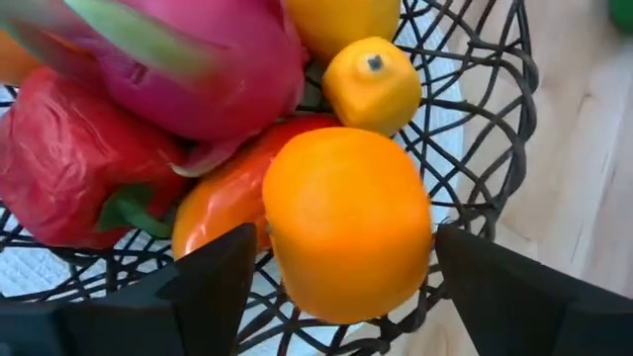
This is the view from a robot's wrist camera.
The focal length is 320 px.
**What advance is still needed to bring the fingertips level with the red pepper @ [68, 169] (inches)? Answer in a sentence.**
Along the gripper's pointing direction, the red pepper @ [68, 169] lies ahead of the fingertips by 1in.

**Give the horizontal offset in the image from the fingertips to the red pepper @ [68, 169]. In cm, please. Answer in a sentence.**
Compared with the fingertips, the red pepper @ [68, 169] sits off to the side by 11cm left.

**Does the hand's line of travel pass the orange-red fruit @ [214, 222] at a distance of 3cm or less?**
no

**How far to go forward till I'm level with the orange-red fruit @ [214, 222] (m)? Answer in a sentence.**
The orange-red fruit @ [214, 222] lies ahead of the gripper tips, along the gripper axis, by 0.04m.

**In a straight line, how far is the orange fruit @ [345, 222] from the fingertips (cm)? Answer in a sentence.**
From the fingertips, the distance to the orange fruit @ [345, 222] comes to 1cm.

